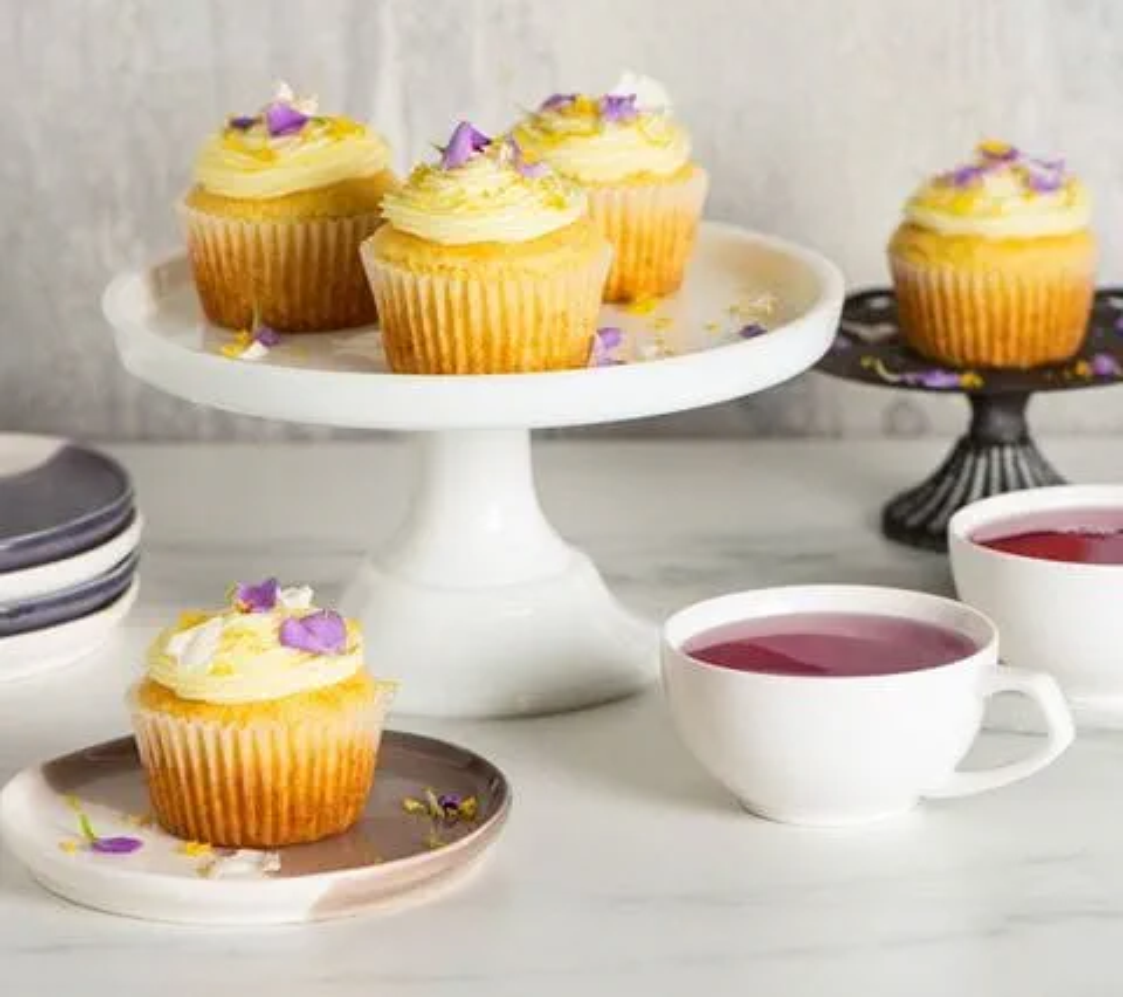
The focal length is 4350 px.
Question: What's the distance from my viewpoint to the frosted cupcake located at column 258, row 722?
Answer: approximately 46.2 inches

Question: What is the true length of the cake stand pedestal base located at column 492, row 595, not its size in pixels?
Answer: approximately 3.8 inches

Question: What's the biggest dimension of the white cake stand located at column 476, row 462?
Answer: approximately 8.2 inches

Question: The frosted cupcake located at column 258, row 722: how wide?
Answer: approximately 2.7 inches

